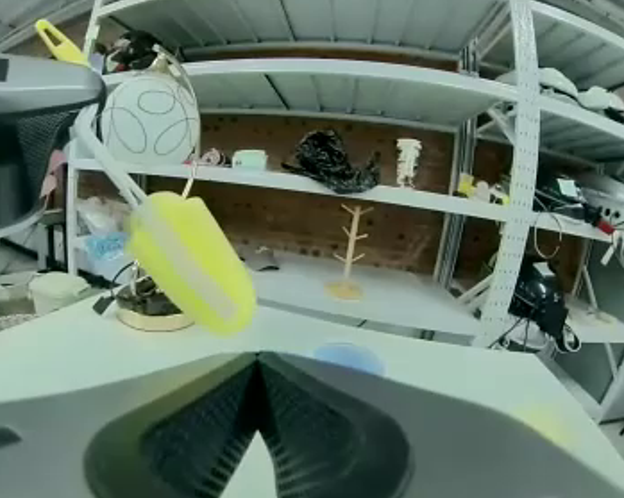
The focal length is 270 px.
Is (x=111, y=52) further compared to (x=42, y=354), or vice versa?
(x=111, y=52)

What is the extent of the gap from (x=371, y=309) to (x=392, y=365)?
0.627 metres

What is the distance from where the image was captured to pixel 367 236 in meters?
1.624

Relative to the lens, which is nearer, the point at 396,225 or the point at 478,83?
the point at 478,83

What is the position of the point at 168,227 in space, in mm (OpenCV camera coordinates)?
(-77, -11, 133)

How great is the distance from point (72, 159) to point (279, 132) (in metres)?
1.201

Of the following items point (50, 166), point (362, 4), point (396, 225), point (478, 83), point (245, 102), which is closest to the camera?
point (50, 166)

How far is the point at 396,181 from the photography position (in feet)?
5.058

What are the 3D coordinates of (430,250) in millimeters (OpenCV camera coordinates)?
(704, 17, 1597)

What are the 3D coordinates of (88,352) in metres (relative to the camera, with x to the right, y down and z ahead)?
(-0.285, 0.145, 0.273)

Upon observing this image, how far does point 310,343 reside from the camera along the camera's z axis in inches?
16.70

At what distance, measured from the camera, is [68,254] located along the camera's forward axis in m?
1.150

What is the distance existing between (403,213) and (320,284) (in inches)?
28.72

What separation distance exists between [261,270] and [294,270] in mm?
166

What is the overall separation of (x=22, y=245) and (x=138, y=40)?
262.0 centimetres

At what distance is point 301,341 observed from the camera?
1.391 ft

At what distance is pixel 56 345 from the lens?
259 millimetres

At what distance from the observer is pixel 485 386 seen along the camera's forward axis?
361 mm

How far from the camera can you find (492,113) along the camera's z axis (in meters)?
1.019

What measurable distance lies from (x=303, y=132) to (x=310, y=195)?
38.1cm

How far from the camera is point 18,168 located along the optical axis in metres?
0.113

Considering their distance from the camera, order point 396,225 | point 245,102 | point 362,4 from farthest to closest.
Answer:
point 396,225
point 245,102
point 362,4

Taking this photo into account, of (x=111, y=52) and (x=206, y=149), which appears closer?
(x=111, y=52)
